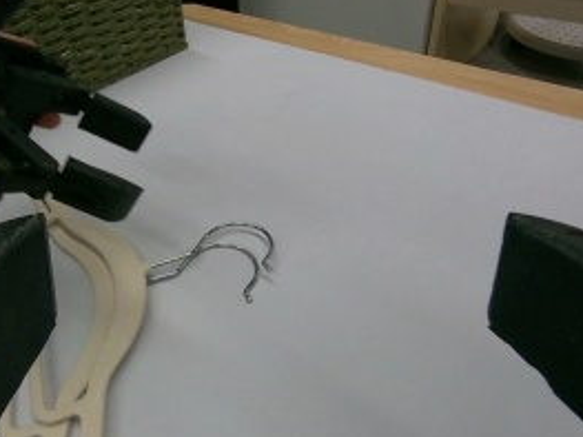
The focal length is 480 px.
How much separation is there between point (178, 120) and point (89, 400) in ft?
0.876

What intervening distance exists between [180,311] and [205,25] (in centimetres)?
45.3

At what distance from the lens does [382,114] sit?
426 millimetres

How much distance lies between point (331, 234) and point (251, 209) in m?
0.059

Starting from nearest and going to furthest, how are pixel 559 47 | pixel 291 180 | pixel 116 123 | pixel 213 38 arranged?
pixel 116 123, pixel 291 180, pixel 213 38, pixel 559 47

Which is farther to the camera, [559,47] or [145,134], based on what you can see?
[559,47]

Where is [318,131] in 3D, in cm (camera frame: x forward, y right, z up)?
(40.9, 2.1, 7.3)

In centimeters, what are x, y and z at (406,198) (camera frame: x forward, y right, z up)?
(34.3, 7.7, 1.4)

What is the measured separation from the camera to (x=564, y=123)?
0.407 metres

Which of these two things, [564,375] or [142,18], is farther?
[142,18]

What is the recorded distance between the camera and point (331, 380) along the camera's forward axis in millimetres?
242

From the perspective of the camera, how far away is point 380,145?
1.287ft

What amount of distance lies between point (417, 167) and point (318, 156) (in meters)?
0.074

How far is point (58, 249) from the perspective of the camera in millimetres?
307

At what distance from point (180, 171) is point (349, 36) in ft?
4.561

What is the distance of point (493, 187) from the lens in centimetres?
35.1

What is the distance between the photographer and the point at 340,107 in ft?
1.435

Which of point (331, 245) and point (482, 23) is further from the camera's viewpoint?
point (482, 23)

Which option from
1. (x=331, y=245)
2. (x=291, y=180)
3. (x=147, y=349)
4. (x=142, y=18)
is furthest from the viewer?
(x=142, y=18)

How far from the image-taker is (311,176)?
1.191 feet

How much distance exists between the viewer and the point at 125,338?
0.838 feet

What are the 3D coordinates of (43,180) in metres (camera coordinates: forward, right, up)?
(0.215, -0.118, 0.018)

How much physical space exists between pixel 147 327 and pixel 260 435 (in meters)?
0.087
